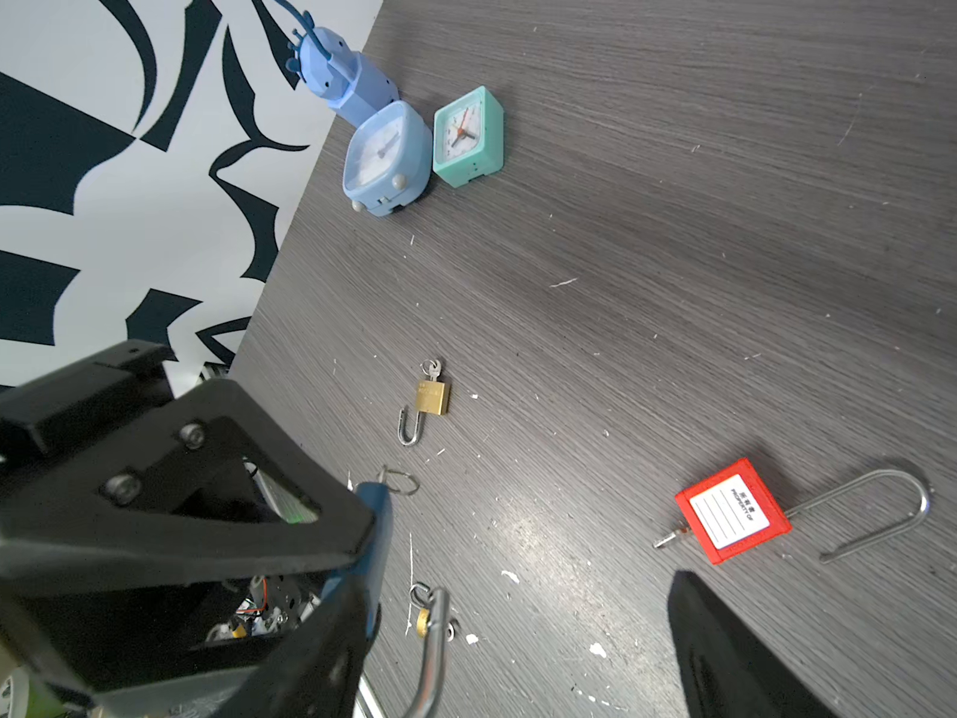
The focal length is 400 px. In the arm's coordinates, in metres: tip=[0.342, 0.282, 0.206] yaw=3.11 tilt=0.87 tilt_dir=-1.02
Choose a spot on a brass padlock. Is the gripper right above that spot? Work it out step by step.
Brass padlock: pixel (433, 398)
Spot straight below the gripper: (683, 511)
Error right in the picture ≈ -0.201 m
Error up in the picture ≈ 0.081 m
Picture right, in the arm's axes = (cos(yaw), sin(yaw)) = (cos(3.11), sin(3.11)) = (-1.000, 0.032)
Picture up, in the arm's axes = (-sin(yaw), cos(yaw)) = (-0.032, -1.000)
Move = error right × picture right + error up × picture up = -0.201 × (-1.000, 0.032) + 0.081 × (-0.032, -1.000) = (0.198, -0.087) m
Goal = tip + move = (0.342, 0.282) + (0.198, -0.087) = (0.540, 0.195) m
Length of the move = √(0.198² + (-0.087)²) = 0.216 m
Lined up (within 0.02 m)? 0.216 ≥ 0.02, so no
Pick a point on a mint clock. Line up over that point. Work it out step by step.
Mint clock: pixel (469, 136)
Spot straight below the gripper: (683, 511)
Error right in the picture ≈ -0.143 m
Error up in the picture ≈ 0.289 m
Picture right, in the arm's axes = (cos(yaw), sin(yaw)) = (cos(3.11), sin(3.11)) = (-1.000, 0.032)
Picture up, in the arm's axes = (-sin(yaw), cos(yaw)) = (-0.032, -1.000)
Move = error right × picture right + error up × picture up = -0.143 × (-1.000, 0.032) + 0.289 × (-0.032, -1.000) = (0.134, -0.294) m
Goal = tip + move = (0.342, 0.282) + (0.134, -0.294) = (0.476, -0.012) m
Length of the move = √(0.134² + (-0.294)²) = 0.323 m
Lined up before moving (within 0.02 m)? 0.323 ≥ 0.02, so no
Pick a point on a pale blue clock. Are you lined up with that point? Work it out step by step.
Pale blue clock: pixel (383, 156)
Spot straight below the gripper: (683, 511)
Error right in the picture ≈ -0.234 m
Error up in the picture ≈ 0.297 m
Picture right, in the arm's axes = (cos(yaw), sin(yaw)) = (cos(3.11), sin(3.11)) = (-1.000, 0.032)
Picture up, in the arm's axes = (-sin(yaw), cos(yaw)) = (-0.032, -1.000)
Move = error right × picture right + error up × picture up = -0.234 × (-1.000, 0.032) + 0.297 × (-0.032, -1.000) = (0.224, -0.304) m
Goal = tip + move = (0.342, 0.282) + (0.224, -0.304) = (0.566, -0.022) m
Length of the move = √(0.224² + (-0.304)²) = 0.378 m
Lined up (within 0.02 m)? 0.378 ≥ 0.02, so no
